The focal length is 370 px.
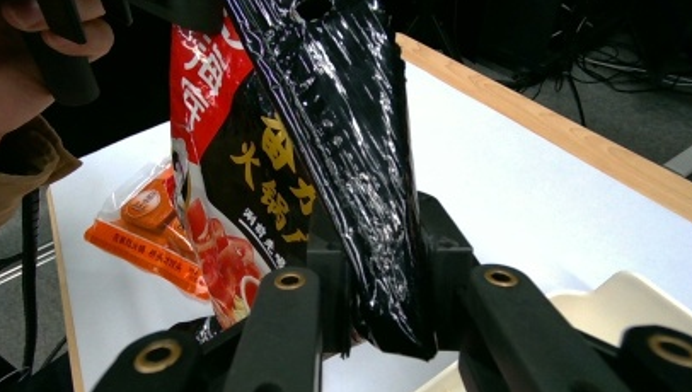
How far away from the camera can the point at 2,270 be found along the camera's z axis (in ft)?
3.840

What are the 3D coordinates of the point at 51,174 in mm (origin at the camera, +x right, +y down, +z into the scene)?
(-212, -15, 262)

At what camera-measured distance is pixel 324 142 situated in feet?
0.267

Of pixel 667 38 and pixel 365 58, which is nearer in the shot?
pixel 365 58

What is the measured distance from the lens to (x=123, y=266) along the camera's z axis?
359 millimetres

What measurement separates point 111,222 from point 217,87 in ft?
1.028

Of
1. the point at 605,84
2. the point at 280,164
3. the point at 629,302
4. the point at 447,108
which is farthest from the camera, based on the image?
the point at 605,84

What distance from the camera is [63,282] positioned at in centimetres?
35.5

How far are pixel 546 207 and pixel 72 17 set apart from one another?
0.386 meters

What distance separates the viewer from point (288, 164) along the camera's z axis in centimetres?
12.7

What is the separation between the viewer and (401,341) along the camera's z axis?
0.079 metres

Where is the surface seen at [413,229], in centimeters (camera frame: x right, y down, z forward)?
(1.5, 0.7, 8.0)

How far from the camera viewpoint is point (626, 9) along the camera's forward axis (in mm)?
1637

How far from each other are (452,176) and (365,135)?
13.34 inches

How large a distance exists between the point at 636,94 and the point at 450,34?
0.794 m

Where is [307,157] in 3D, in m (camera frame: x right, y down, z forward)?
(-0.009, -0.009, 0.083)

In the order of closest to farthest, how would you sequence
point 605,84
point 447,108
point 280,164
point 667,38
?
point 280,164
point 447,108
point 667,38
point 605,84

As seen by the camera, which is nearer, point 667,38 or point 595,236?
point 595,236

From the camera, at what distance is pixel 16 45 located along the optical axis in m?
0.195

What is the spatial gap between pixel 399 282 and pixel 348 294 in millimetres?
11

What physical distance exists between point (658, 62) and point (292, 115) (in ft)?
6.247

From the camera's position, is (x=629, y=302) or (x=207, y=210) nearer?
(x=207, y=210)

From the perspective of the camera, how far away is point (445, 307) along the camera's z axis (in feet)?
0.257
